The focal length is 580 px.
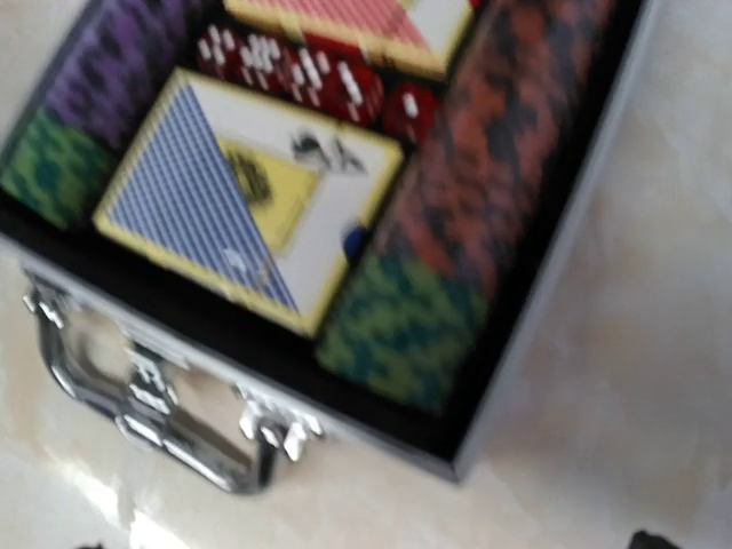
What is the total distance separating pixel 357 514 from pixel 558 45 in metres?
0.158

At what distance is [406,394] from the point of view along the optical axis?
147 millimetres

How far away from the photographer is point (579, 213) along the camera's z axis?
162 millimetres

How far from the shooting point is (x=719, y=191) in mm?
181

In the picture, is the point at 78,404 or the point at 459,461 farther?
the point at 78,404

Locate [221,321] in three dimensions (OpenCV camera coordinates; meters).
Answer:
(-0.042, 0.014, 0.174)

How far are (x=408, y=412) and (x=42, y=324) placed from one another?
133 millimetres

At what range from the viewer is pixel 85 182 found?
0.627 ft

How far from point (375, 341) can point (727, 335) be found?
119mm

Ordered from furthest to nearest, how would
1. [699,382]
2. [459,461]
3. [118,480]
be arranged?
[118,480] > [699,382] > [459,461]

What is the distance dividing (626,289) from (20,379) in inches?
9.13

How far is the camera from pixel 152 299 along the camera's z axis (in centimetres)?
17.6

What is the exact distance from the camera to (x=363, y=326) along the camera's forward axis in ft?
0.495

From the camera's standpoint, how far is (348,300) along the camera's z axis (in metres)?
0.158

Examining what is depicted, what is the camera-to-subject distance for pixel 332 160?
0.597 ft

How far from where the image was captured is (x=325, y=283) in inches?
6.86

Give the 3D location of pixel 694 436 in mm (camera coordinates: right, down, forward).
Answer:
(107, 52, 168)

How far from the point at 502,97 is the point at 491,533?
0.434ft

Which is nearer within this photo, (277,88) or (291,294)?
(291,294)

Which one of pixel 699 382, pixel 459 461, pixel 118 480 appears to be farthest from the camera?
pixel 118 480

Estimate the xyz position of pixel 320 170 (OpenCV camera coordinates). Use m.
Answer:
(-0.012, -0.033, 0.182)

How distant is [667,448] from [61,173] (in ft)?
0.722

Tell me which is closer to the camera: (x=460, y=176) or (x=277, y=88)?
(x=460, y=176)
